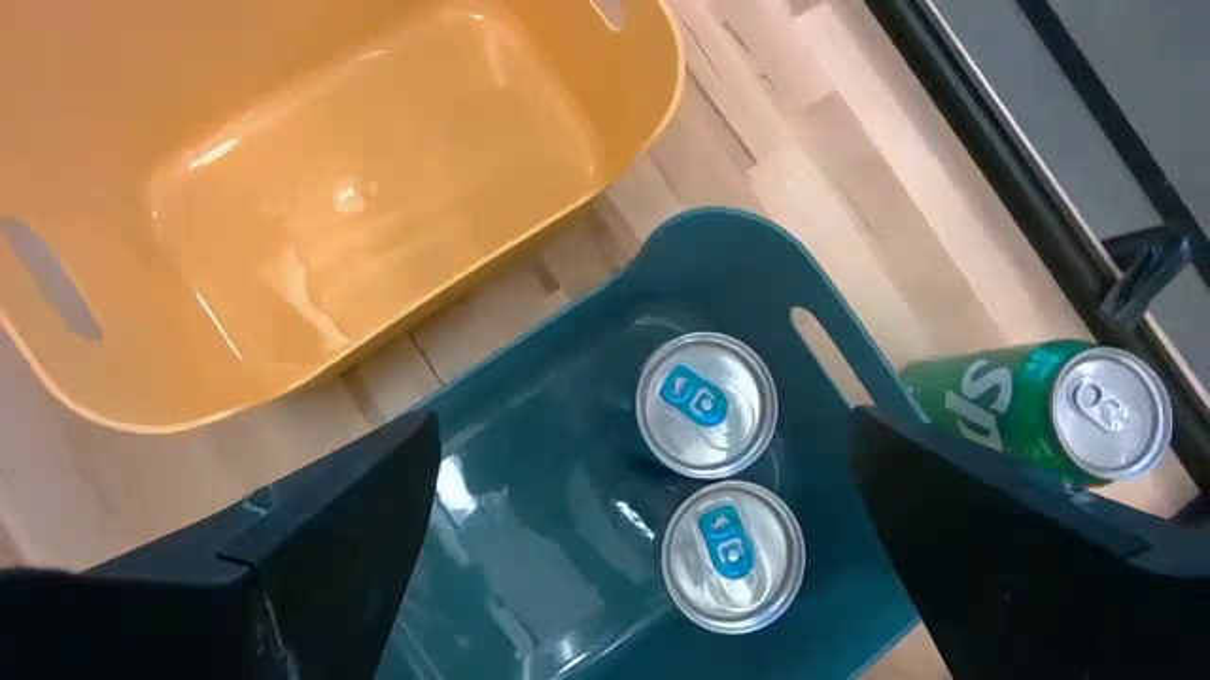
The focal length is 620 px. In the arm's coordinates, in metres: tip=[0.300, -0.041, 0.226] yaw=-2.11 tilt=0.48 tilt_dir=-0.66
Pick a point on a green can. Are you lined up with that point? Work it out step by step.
Green can: pixel (1059, 408)
Where the gripper would land: (593, 419)
Gap right in the picture ≈ 0.186 m
Gap up in the picture ≈ 0.005 m
Picture right, in the arm's axes = (cos(yaw), sin(yaw)) = (cos(-2.11), sin(-2.11)) = (-0.513, -0.858)
Picture up, in the arm's axes = (-sin(yaw), cos(yaw)) = (0.858, -0.513)
Move = gap right × picture right + gap up × picture up = 0.186 × (-0.513, -0.858) + 0.005 × (0.858, -0.513) = (-0.091, -0.162) m
Target = tip + move = (0.300, -0.041) + (-0.091, -0.162) = (0.209, -0.203) m
Length of the move = √((-0.091)² + (-0.162)²) = 0.186 m
Lined up (within 0.02 m)? 0.186 ≥ 0.02, so no
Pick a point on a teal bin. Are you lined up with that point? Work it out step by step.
Teal bin: pixel (566, 378)
Where the gripper would land: (593, 419)
Gap right in the picture ≈ -0.015 m
Gap up in the picture ≈ 0.023 m
Picture right, in the arm's axes = (cos(yaw), sin(yaw)) = (cos(-2.11), sin(-2.11)) = (-0.513, -0.858)
Picture up, in the arm's axes = (-sin(yaw), cos(yaw)) = (0.858, -0.513)
Move = gap right × picture right + gap up × picture up = -0.015 × (-0.513, -0.858) + 0.023 × (0.858, -0.513) = (0.027, 0.001) m
Target = tip + move = (0.300, -0.041) + (0.027, 0.001) = (0.327, -0.040) m
Length of the move = √(0.027² + 0.001²) = 0.027 m
Lined up (within 0.02 m)? 0.027 ≥ 0.02, so no
